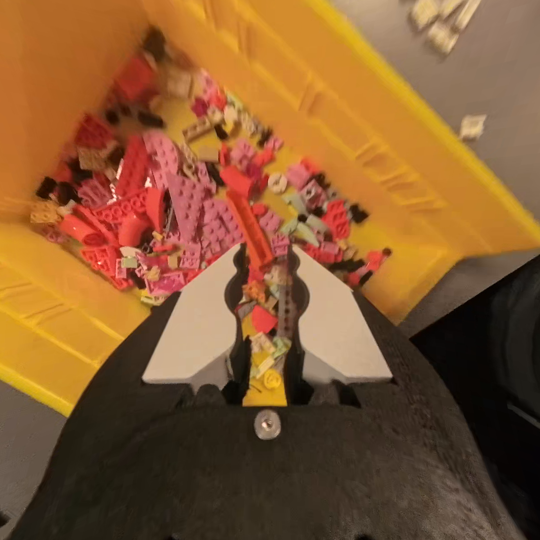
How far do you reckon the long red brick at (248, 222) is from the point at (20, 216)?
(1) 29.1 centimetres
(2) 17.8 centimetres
(2) 17.8 centimetres
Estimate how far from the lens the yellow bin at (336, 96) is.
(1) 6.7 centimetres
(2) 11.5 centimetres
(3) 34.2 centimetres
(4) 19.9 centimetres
(2) 11.5 centimetres
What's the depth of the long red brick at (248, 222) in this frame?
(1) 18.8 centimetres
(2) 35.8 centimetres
(1) 18.8 centimetres
